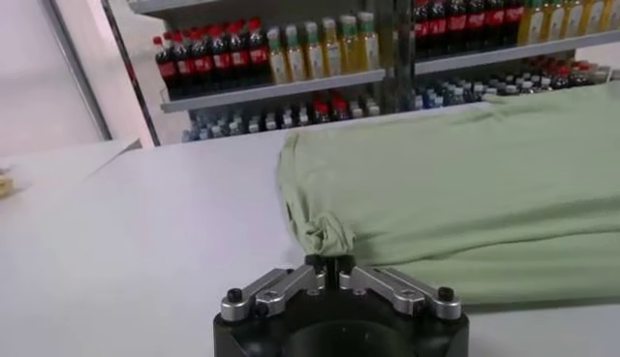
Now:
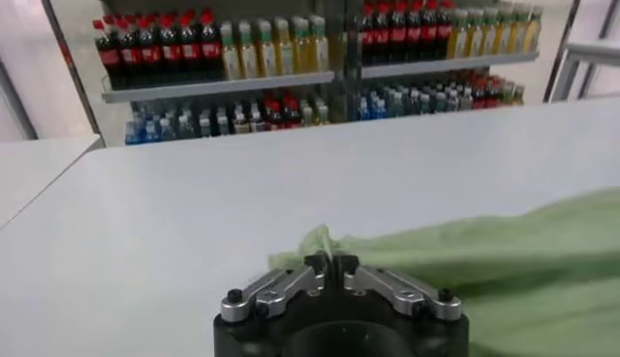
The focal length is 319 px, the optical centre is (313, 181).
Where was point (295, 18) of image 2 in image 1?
[343, 17]
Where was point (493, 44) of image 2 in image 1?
[579, 22]
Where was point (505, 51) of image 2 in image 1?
[596, 30]
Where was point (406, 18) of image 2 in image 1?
[466, 4]
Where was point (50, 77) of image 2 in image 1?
[125, 94]
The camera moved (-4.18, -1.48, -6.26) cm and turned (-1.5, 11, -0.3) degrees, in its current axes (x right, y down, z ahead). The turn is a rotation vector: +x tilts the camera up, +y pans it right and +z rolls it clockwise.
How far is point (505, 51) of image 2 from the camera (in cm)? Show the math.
Match in image 1: (596, 30)
Lens distortion: small
With the camera's turn undone = (596, 30) rotated by (1.5, -11, 0.3) degrees = (505, 42)
Disparity in y = 42 - 51 = -9 px, too small to triangulate
Estimated depth ≈ 141.6 cm
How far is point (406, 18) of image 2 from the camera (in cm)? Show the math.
Match in image 1: (466, 4)
Lens distortion: small
With the camera's turn undone = (466, 4) rotated by (1.5, -11, 0.3) degrees = (399, 6)
Disparity in y = 6 - 18 = -12 px
Pixels from centre = 6 - 181 = -175 px
Depth = (focal length × move down - pixels from centre × move ahead) / disparity = (319 × (-1.48) - (-175) × (-6.26)) / (-12) = (-472.12 - 1095.5) / (-12) = -1567.62 / (-12) = 130.6 cm
